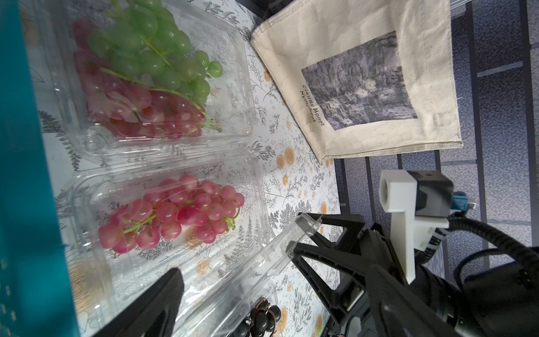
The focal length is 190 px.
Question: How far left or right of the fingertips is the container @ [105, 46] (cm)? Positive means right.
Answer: -12.6

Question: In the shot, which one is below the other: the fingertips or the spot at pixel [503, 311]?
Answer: the spot at pixel [503, 311]

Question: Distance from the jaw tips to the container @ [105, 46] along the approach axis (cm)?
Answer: 10.4

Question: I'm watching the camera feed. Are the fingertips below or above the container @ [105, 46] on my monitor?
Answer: below

